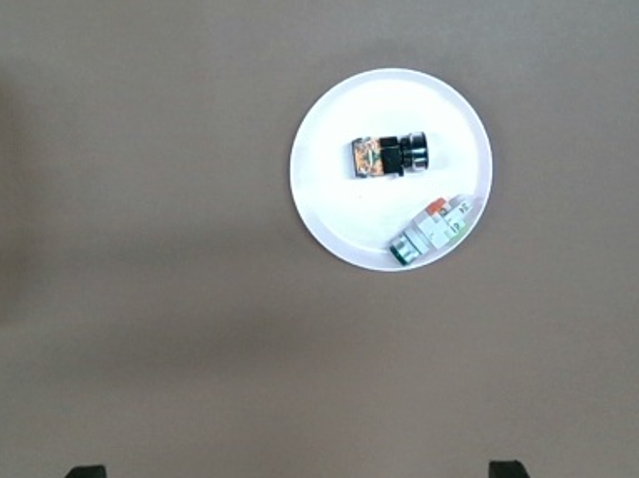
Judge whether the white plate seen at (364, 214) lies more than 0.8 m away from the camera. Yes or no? no
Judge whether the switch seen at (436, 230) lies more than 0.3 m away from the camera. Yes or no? yes
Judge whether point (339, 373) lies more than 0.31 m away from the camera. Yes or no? yes
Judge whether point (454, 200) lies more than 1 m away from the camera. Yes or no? no
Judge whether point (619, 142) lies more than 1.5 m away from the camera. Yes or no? no
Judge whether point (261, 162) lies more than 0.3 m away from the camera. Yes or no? yes
